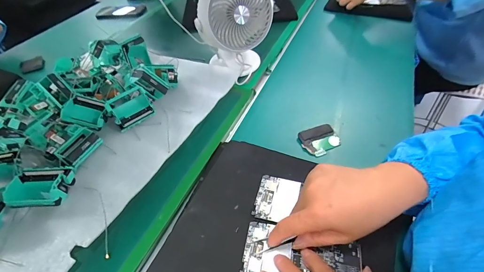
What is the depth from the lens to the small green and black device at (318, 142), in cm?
49.3
